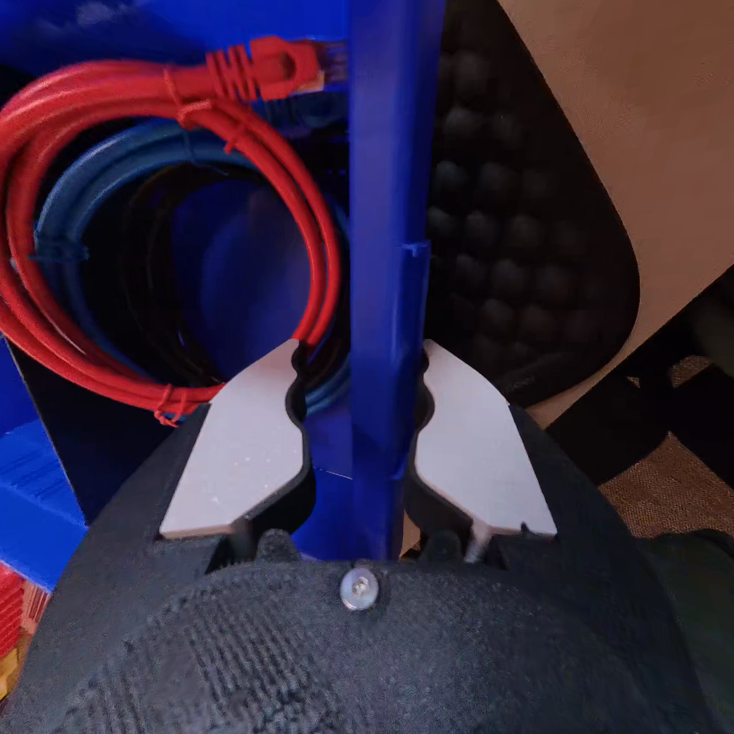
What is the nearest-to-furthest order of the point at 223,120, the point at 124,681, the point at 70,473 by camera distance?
the point at 124,681 → the point at 223,120 → the point at 70,473

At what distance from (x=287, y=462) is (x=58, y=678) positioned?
1.72 inches

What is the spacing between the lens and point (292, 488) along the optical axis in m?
0.069

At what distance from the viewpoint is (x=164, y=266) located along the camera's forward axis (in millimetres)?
174

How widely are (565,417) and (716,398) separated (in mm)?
152

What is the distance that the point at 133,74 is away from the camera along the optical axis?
8.8 cm

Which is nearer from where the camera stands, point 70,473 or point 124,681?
point 124,681

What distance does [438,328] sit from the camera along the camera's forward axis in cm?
14.6

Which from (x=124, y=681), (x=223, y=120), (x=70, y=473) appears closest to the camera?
(x=124, y=681)

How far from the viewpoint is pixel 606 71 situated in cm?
11.5

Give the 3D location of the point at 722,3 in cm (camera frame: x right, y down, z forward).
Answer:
(11.1, -11.4, 10.3)

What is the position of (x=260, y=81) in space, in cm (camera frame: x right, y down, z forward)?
(-2.9, -7.6, 8.6)

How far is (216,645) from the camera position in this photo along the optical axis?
4.4cm

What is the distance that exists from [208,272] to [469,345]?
14.5cm

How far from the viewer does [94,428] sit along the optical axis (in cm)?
16.1

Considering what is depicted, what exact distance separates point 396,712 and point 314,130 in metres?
0.151

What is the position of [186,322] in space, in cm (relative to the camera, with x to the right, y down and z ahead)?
(-10.9, -2.7, 19.4)

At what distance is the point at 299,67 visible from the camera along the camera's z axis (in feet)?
0.275

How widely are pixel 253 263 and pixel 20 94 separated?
92 mm

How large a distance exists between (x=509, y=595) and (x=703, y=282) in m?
0.150

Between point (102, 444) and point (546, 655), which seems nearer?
point (546, 655)

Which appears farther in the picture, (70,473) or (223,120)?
(70,473)

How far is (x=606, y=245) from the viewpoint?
0.389 feet
